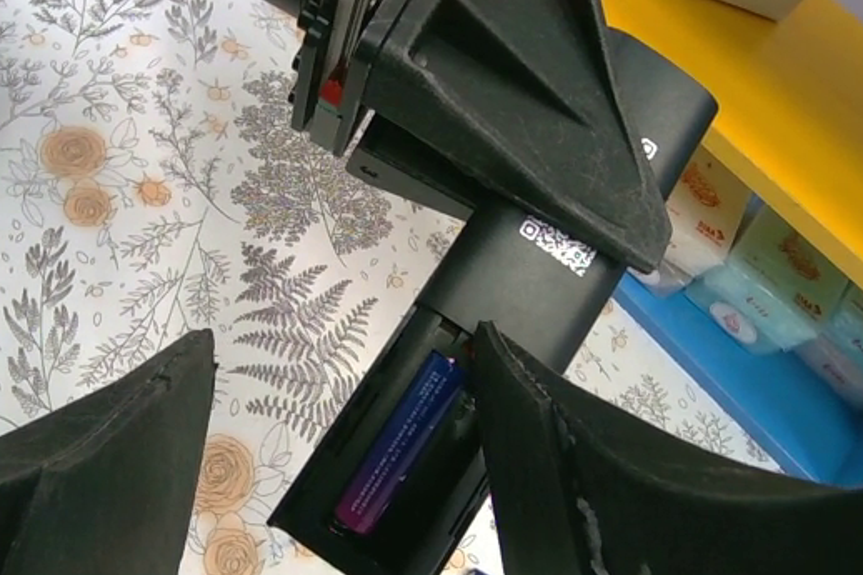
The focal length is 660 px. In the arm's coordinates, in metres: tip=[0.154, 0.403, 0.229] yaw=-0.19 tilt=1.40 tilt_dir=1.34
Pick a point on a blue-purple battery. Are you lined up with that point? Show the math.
Blue-purple battery: at (435, 387)
Where the gripper would land, going straight down: (247, 505)
Gap right in the picture: about 0.020 m
Gap up in the picture: about -0.009 m (as if seen from straight overhead; perspective puts the point's pixel above the landing spot)
Picture right, in the arm's axes = (cos(yaw), sin(yaw)) = (cos(-0.19), sin(-0.19)) = (0.982, -0.189)
Picture up, in the arm's axes = (-sin(yaw), cos(yaw)) = (0.189, 0.982)
Move = gap right * picture right + gap up * picture up = 0.020 * (0.982, -0.189) + (-0.009) * (0.189, 0.982) = (0.018, -0.013) m
Target = tip + move = (0.154, 0.403) + (0.018, -0.013) = (0.172, 0.390) m
Distance to move = sqrt(0.018^2 + (-0.013)^2) = 0.022 m
Lined up (within 0.02 m)? 0.022 >= 0.02, so no
